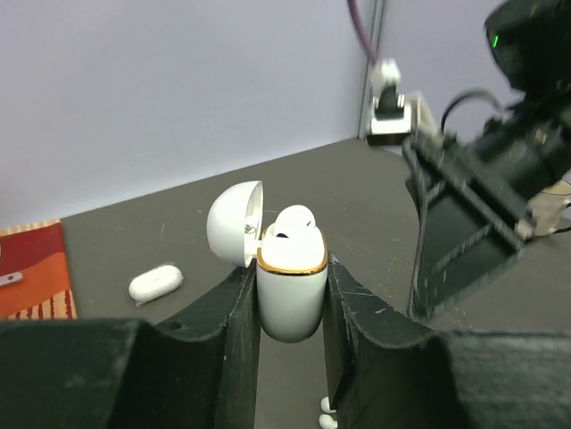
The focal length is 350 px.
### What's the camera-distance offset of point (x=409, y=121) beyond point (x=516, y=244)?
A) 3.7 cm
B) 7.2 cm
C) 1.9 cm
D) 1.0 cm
B

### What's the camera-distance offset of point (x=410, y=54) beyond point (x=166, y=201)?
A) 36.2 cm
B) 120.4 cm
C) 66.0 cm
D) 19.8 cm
D

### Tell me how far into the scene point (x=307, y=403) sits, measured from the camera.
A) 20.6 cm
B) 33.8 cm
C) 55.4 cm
B

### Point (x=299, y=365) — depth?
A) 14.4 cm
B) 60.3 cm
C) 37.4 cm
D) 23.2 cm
C

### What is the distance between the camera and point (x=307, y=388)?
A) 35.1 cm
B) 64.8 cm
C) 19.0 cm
A

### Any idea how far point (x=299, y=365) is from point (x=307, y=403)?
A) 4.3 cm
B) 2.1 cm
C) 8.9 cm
A

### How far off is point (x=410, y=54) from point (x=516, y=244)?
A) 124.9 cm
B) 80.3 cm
B

